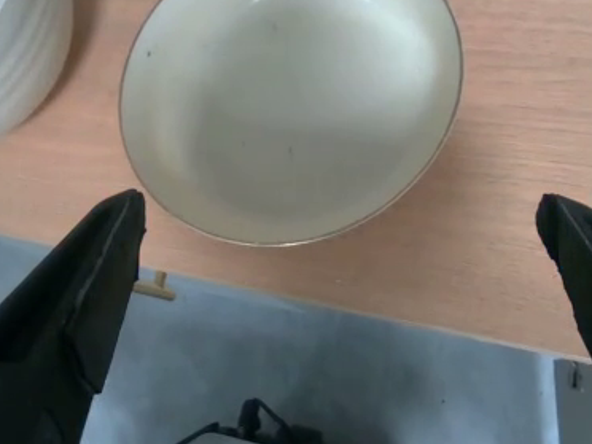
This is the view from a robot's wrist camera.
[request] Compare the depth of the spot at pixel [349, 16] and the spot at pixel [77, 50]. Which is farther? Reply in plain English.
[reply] That's the spot at pixel [77, 50].
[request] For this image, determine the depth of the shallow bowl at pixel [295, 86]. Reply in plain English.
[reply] I'd say 25.0 centimetres.
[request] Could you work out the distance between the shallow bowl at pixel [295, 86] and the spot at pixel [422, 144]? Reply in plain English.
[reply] Looks like 7.0 centimetres.
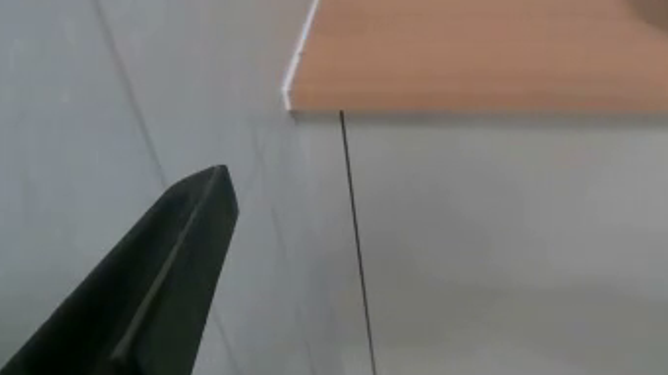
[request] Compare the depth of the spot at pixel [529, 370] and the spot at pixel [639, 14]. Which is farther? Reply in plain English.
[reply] That's the spot at pixel [529, 370].
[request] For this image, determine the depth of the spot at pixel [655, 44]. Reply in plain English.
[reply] I'd say 48.5 centimetres.
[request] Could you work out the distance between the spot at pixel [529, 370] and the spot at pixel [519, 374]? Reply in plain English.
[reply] Looks like 1.3 centimetres.
